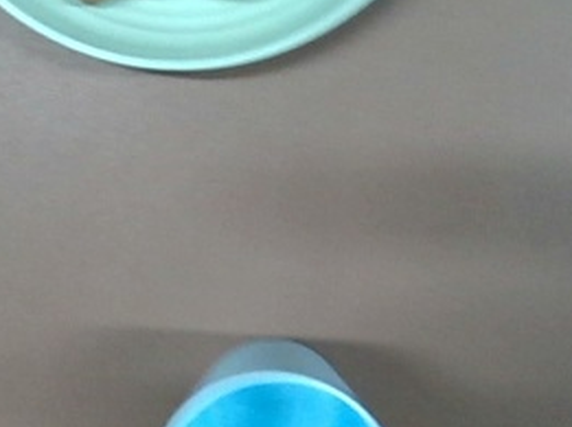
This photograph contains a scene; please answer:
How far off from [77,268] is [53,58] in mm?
81

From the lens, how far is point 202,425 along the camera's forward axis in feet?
1.10

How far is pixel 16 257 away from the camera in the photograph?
1.097ft

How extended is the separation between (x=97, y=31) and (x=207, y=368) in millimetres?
137

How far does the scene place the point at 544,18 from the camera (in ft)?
1.08

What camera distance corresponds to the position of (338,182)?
33.5 cm

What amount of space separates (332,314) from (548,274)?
0.278 ft

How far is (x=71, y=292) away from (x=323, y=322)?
102mm

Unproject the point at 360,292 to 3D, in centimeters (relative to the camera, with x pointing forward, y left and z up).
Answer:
(34.0, -2.9, -3.2)

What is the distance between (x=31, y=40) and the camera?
0.33m

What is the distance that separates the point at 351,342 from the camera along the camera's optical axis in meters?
0.34

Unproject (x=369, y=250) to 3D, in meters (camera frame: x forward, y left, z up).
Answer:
(0.338, -0.032, -0.015)

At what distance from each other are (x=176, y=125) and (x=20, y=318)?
0.10 m

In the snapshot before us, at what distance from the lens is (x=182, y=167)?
1.091 feet

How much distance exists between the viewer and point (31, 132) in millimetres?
329

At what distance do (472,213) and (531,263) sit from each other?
3.1 cm

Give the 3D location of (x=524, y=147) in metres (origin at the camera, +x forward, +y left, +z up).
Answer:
(0.336, -0.088, 0.023)

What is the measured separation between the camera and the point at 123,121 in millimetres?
330
